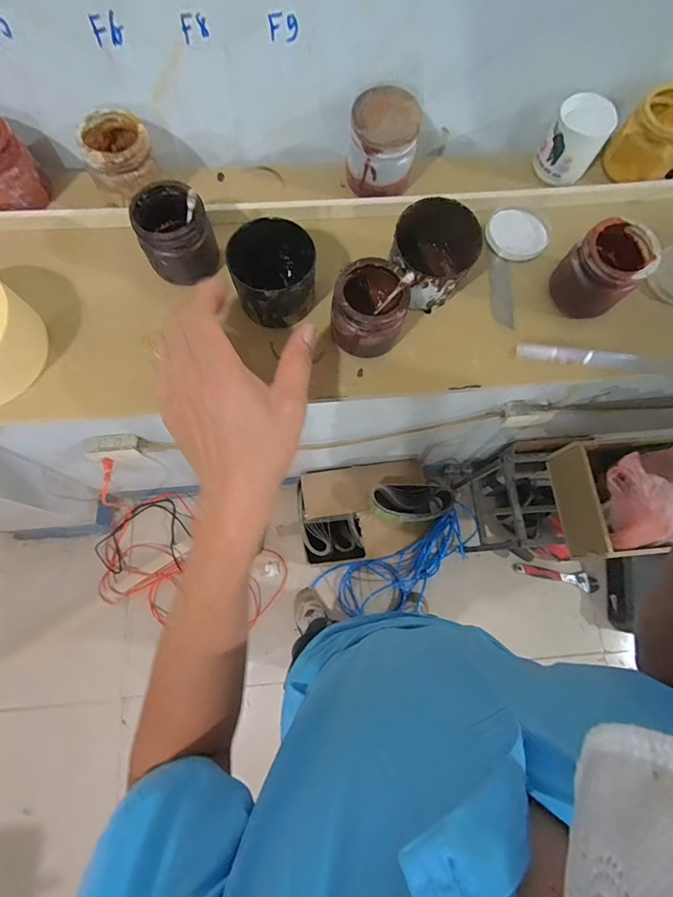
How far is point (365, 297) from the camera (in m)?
0.29
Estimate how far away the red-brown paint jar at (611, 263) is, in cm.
32.9
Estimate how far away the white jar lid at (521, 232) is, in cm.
36.6
